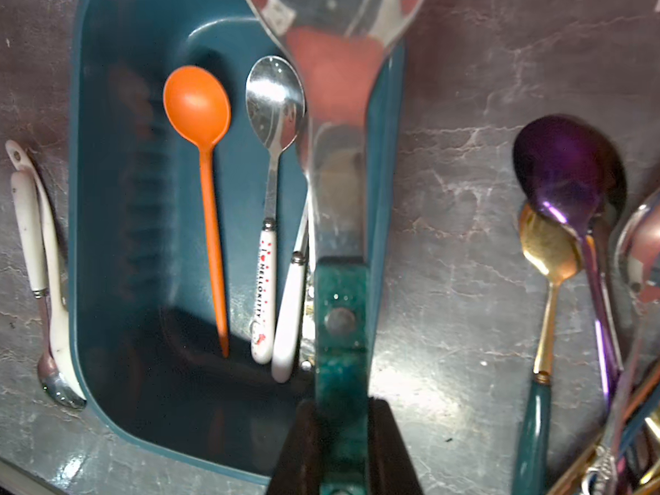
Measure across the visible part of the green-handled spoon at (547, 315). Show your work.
True size ≈ 14.6 cm
Endpoints: (543, 489), (550, 221)
Apparent size = √((550 − 543)² + (489 − 221)²) = 268 px
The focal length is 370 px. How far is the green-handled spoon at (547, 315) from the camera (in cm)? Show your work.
Depth = focal length × true size / apparent size = 370 × 14.6 / 268 = 20.2 cm
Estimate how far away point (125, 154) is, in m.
0.21
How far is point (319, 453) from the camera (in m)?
0.08
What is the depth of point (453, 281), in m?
0.22
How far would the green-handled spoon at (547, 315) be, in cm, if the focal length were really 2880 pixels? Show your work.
Depth = focal length × true size / apparent size = 2880 × 14.6 / 268 = 156.9 cm
